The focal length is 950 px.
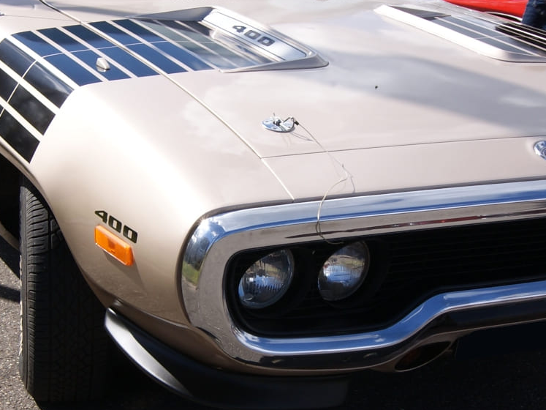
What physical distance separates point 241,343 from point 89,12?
136 centimetres

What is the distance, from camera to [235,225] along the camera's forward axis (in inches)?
70.0

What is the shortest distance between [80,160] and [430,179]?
2.52 feet

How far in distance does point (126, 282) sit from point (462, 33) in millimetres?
1421

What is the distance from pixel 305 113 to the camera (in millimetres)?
2144

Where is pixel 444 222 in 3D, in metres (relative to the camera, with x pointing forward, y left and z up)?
(1.91, -0.35, -0.03)

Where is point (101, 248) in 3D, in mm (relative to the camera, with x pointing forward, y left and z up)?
(2053, 366, -92)

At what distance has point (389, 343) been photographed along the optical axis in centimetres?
196

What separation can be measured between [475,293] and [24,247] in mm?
1116

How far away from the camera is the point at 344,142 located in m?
2.02

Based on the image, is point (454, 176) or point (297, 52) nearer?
point (454, 176)

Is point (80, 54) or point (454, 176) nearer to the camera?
point (454, 176)

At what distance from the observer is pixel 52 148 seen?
2.20 meters

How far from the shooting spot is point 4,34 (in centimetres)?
262

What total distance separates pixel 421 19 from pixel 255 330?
4.78ft

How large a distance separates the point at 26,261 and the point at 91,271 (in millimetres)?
323

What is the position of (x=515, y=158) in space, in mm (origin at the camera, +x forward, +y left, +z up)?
(2050, -532, 101)

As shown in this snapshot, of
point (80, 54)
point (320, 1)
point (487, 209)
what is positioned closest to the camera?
point (487, 209)

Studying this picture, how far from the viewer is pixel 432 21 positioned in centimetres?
300

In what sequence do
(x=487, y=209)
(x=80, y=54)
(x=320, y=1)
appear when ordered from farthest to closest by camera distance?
1. (x=320, y=1)
2. (x=80, y=54)
3. (x=487, y=209)

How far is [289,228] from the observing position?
1.80 meters

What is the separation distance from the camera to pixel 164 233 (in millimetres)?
1855

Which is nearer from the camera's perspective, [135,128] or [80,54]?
[135,128]
